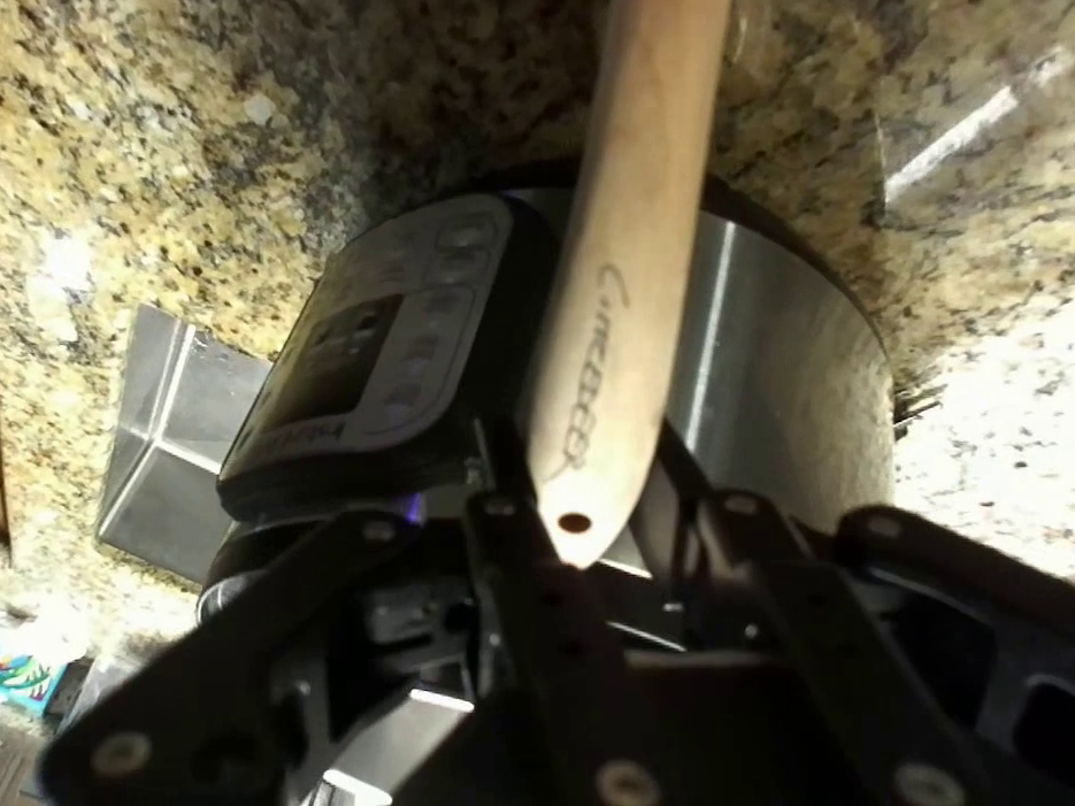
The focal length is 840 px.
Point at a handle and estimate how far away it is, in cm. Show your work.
Location: (640, 231)
Endpoints: (563, 253), (688, 279)
Span in pixels = sqrt((688 - 563)^2 + (279 - 253)^2) = 128 px
Physical span ≈ 2.2 cm
Depth = focal length * physical span / span in pixels = 840 * 2.2 / 128 = 14.4 cm
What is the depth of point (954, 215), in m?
0.30
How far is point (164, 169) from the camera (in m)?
0.40
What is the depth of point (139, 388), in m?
0.59
